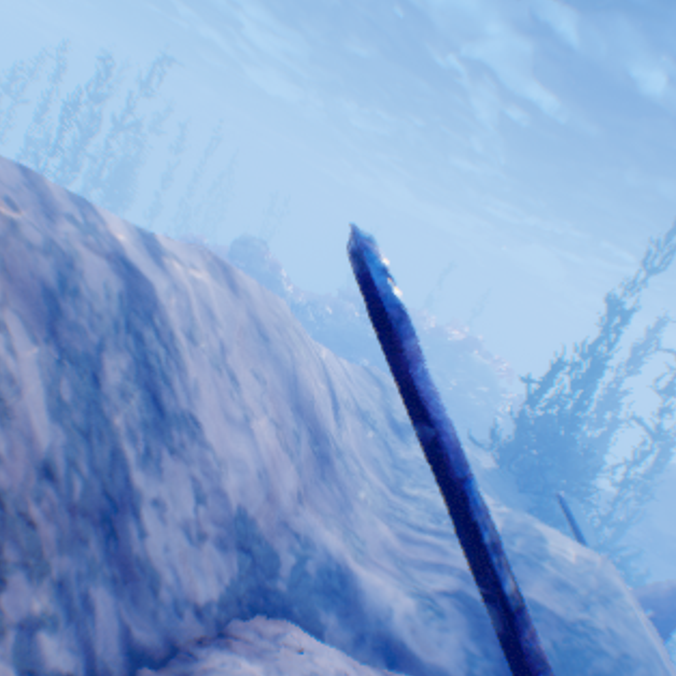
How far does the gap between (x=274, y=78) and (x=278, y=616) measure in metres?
41.7

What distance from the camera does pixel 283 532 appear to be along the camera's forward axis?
19.9 feet

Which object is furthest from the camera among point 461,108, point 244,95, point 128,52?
point 128,52

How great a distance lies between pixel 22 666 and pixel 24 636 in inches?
6.0

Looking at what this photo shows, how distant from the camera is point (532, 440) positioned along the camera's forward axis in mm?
16637

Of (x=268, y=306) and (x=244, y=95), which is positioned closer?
(x=268, y=306)

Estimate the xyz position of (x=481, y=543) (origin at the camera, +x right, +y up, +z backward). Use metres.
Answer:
(0.75, -1.10, -3.61)

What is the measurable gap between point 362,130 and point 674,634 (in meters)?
34.1

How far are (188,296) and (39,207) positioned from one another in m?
1.58

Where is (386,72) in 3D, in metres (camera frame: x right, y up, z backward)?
(2.01, 11.44, -31.35)

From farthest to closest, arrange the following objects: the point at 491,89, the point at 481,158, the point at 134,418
the point at 481,158 > the point at 491,89 > the point at 134,418

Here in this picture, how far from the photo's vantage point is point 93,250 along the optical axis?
5141 millimetres

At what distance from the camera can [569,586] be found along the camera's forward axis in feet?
26.0

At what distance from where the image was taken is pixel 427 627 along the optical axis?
20.7ft

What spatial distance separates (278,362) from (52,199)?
2.96 metres

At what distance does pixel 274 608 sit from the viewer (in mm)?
5500

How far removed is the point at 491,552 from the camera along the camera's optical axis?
3645mm

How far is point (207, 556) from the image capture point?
507 cm

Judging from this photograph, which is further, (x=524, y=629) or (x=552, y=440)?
(x=552, y=440)

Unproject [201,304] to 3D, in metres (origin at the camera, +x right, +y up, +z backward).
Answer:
(-1.27, 0.28, -6.33)

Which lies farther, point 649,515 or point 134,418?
point 649,515

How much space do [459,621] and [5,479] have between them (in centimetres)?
465

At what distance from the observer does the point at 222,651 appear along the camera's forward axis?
4.48 metres
